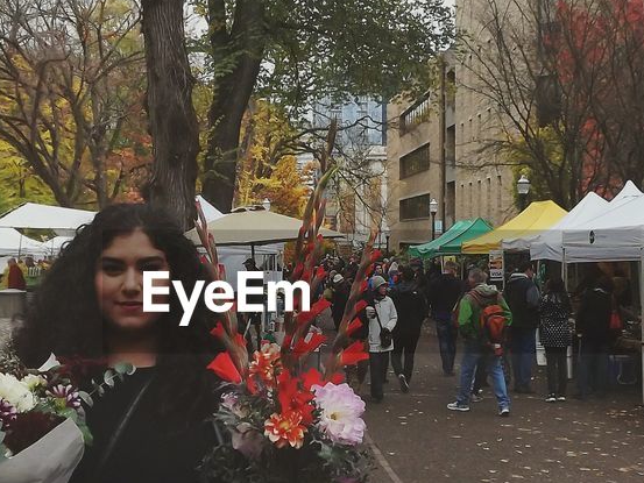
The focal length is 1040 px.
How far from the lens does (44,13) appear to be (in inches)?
1129

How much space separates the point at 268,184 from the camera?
56.0 meters

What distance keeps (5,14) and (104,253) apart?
27386mm

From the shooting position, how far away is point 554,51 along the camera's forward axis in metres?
25.5

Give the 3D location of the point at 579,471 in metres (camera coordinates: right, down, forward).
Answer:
(2.41, 2.17, 9.69)

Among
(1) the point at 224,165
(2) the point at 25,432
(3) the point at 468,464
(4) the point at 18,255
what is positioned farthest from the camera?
(4) the point at 18,255

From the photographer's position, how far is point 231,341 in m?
2.12

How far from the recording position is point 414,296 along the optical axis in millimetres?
16347

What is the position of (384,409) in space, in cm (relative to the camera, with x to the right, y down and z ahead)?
(85, 229, 1410)

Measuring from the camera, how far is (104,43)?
3177 cm

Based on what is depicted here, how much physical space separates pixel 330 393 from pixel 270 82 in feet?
70.2

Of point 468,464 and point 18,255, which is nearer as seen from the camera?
point 468,464

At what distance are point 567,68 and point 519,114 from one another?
222 inches

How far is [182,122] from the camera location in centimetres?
1002

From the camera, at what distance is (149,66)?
10.0 m

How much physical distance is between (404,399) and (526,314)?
2.16 m

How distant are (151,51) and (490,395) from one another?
830cm

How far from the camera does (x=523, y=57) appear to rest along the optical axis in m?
26.8

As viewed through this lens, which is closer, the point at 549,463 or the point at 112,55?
the point at 549,463

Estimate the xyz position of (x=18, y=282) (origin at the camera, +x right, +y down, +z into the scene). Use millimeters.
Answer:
(-7649, 1039, 26260)

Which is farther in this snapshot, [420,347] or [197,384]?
[420,347]

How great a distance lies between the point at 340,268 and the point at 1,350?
1829 cm

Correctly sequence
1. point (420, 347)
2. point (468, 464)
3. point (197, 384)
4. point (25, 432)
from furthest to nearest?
point (420, 347), point (468, 464), point (197, 384), point (25, 432)
